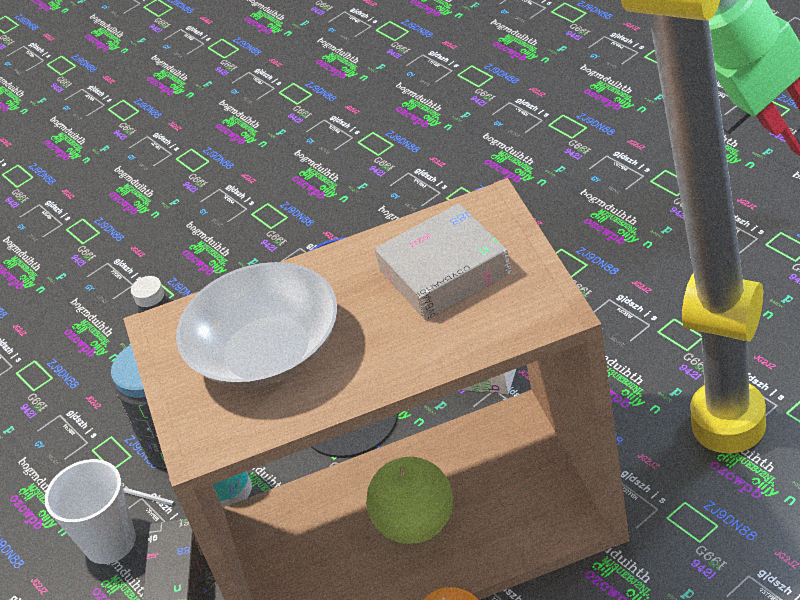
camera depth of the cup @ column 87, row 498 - 147 cm.
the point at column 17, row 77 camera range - 209 cm.
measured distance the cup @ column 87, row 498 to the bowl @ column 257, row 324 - 34 cm.
